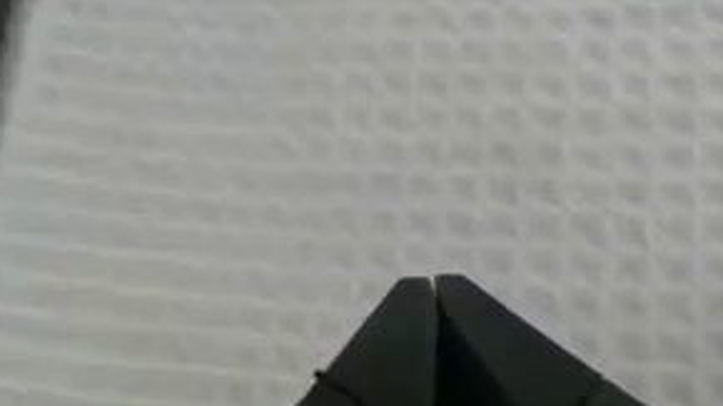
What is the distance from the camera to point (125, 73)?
182mm

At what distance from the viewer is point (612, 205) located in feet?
0.497

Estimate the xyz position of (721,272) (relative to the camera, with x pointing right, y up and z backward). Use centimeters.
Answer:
(6.3, -1.2, -14.3)

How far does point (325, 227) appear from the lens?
16.2 centimetres

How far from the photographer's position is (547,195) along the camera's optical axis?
15.4cm

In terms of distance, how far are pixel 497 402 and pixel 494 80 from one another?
0.100 meters

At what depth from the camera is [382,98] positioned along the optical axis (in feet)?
0.546

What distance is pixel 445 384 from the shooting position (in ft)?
0.283

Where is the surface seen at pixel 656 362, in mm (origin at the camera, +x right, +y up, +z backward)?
(51, -27, -141)

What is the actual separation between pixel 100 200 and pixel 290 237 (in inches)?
1.78

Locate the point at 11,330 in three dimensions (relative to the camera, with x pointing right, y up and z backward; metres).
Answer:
(-0.076, -0.027, -0.174)

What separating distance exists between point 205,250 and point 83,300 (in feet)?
0.097

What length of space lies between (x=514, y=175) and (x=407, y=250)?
2.5 centimetres

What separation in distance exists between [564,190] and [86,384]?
104mm

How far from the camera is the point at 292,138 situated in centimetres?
16.8

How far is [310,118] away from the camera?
0.553ft

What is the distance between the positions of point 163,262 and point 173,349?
0.060ft

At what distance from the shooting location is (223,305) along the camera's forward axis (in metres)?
0.163
